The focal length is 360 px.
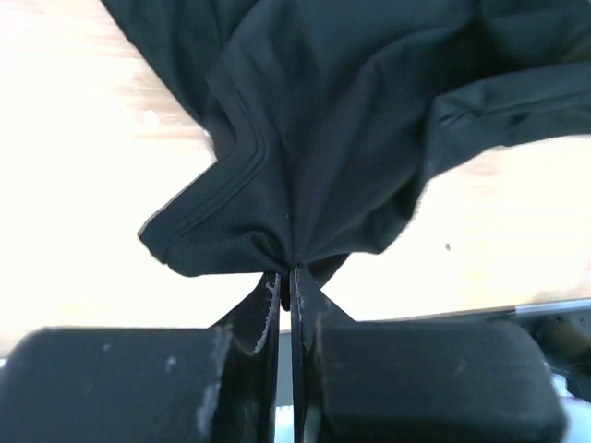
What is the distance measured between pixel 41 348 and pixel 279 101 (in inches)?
11.40

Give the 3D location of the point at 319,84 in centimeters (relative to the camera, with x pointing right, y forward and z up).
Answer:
(1.9, 30.0, 11.6)

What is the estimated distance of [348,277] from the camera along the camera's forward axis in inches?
15.62

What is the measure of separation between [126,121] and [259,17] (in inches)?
5.30

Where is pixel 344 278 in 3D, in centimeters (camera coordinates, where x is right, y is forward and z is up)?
(5.3, 39.6, -6.0)

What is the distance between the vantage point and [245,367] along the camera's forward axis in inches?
1.77

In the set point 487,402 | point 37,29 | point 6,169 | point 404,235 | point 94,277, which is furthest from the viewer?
point 404,235

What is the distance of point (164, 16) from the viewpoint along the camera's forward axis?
264 millimetres

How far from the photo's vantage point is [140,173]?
31.3 centimetres

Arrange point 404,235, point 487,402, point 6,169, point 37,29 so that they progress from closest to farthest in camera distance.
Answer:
point 487,402
point 37,29
point 6,169
point 404,235

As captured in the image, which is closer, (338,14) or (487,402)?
(487,402)

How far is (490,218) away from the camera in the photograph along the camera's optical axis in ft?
1.36

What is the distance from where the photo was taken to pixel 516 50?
0.31m

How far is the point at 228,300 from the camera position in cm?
37.2

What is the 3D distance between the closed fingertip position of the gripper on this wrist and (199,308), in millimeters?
248

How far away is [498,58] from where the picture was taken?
315 millimetres

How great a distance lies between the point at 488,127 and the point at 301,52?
18.8 centimetres

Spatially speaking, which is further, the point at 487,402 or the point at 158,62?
the point at 158,62

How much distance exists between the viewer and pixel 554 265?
1.522ft

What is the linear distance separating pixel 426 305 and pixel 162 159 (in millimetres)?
336

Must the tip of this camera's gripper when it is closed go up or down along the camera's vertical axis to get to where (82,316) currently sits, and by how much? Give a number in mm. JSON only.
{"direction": "down", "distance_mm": 70}

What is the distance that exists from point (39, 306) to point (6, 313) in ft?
0.09

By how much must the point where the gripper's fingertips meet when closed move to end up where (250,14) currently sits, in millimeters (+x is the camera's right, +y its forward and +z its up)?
(-30, 117, 173)

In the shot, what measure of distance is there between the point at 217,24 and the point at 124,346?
0.960 ft

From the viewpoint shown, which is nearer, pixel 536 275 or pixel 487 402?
pixel 487 402

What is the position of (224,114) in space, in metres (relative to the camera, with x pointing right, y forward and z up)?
(-0.059, 0.297, 0.089)

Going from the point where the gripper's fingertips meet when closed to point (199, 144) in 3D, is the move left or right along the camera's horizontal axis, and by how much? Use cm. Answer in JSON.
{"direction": "left", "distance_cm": 8.1}
